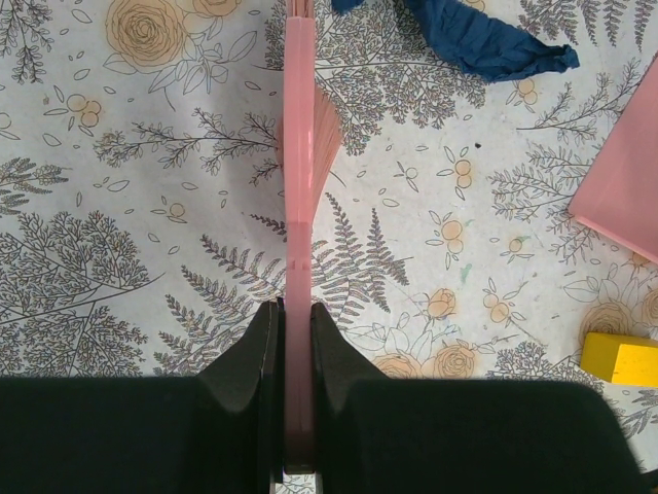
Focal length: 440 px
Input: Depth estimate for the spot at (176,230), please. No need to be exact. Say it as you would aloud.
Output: nine inches
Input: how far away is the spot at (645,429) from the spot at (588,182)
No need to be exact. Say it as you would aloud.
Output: seven inches
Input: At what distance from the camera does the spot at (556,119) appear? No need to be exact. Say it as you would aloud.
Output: eleven inches
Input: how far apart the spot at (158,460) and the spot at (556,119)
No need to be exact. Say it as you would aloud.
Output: twelve inches
